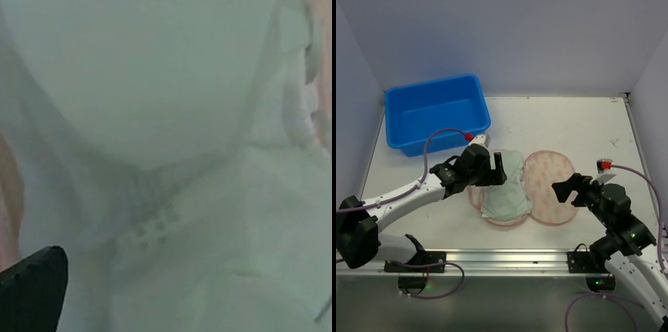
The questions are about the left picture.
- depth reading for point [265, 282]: 23.3 centimetres.
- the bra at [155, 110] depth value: 21.0 centimetres.
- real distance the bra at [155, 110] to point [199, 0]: 4.8 centimetres.
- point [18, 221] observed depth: 24.9 centimetres.
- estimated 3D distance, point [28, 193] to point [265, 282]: 11.4 centimetres.
